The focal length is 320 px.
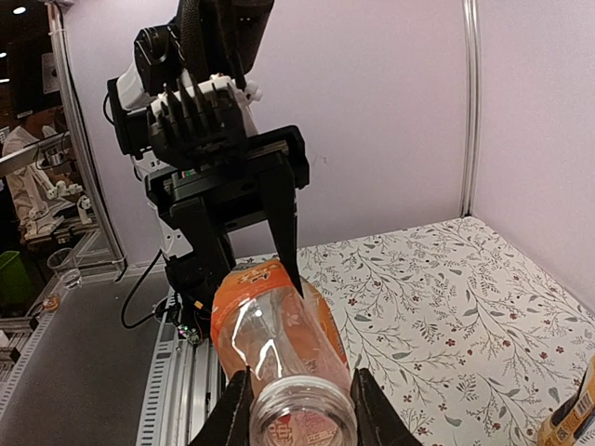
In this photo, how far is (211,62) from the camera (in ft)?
0.609

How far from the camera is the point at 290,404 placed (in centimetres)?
7.6

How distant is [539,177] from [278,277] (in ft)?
2.380

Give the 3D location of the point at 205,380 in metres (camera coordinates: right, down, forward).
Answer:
(-0.153, 0.263, 0.461)

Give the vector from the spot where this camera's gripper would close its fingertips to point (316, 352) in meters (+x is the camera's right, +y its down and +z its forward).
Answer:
(0.004, -0.010, 0.003)

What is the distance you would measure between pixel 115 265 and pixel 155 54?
0.732 m

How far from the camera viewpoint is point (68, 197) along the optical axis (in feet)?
3.426

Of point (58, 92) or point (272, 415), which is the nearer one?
point (272, 415)

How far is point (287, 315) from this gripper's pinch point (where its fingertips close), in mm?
26

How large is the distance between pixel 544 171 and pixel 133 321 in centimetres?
96.6

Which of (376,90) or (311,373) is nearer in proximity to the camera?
(311,373)

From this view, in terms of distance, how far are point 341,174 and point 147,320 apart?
57.7cm

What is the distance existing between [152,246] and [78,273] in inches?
9.69

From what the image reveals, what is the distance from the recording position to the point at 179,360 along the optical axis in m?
0.498

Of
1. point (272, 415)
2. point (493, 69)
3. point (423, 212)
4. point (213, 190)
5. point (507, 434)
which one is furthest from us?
point (423, 212)

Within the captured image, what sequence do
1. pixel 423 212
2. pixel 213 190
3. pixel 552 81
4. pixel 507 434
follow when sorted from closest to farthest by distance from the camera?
pixel 213 190
pixel 507 434
pixel 552 81
pixel 423 212

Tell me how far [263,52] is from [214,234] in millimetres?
612

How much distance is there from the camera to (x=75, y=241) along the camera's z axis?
1.056m

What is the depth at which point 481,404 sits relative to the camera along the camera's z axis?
0.352m

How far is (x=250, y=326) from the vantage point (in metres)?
0.110

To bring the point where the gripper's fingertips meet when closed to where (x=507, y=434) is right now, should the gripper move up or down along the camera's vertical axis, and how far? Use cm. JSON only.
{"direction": "down", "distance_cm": 23.9}

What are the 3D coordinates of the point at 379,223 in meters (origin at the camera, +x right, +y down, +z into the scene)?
(0.227, 0.007, 0.872)

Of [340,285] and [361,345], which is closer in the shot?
[361,345]

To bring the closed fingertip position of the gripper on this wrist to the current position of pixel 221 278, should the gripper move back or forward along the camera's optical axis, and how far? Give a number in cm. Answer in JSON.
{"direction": "forward", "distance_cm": 7.5}

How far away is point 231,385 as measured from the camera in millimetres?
81

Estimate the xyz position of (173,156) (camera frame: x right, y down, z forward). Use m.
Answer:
(-0.047, -0.024, 0.111)

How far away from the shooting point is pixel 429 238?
0.772 metres
